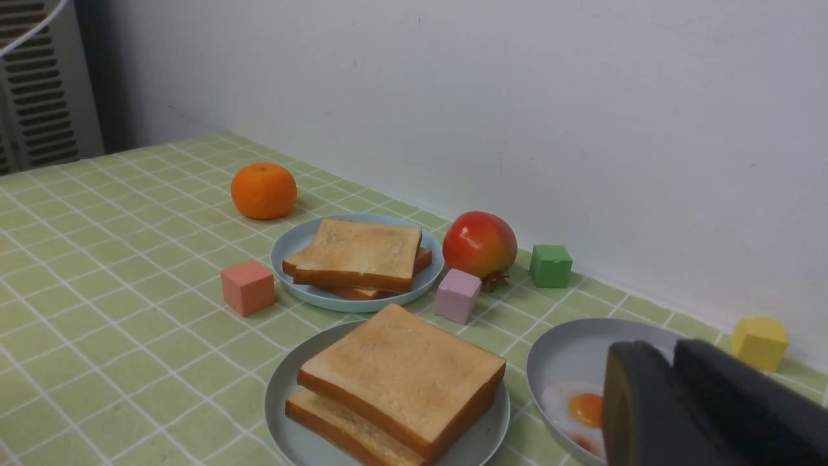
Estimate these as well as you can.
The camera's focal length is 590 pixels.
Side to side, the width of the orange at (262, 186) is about 0.078 m.
